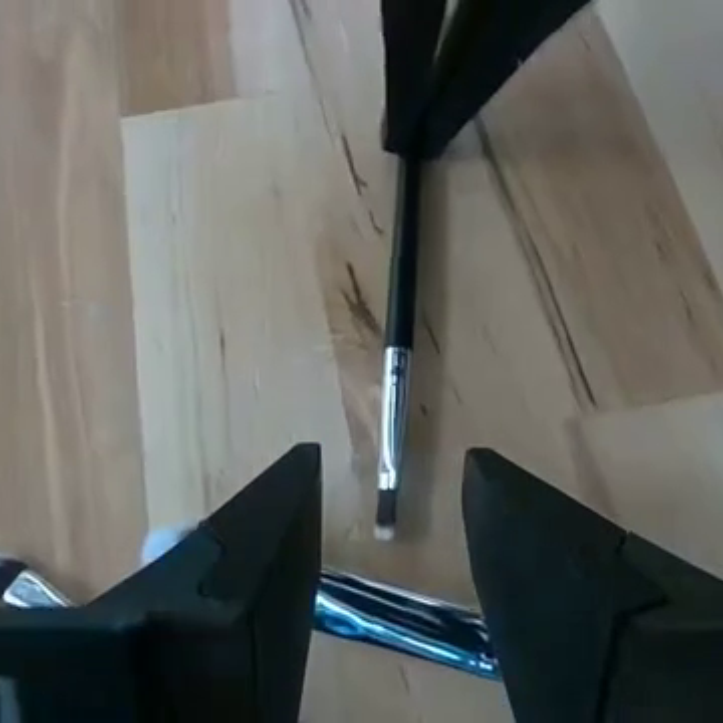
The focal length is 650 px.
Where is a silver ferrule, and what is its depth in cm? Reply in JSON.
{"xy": [396, 360], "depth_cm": 14.1}
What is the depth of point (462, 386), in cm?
14.0
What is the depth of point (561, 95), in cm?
16.7
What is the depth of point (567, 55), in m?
0.171
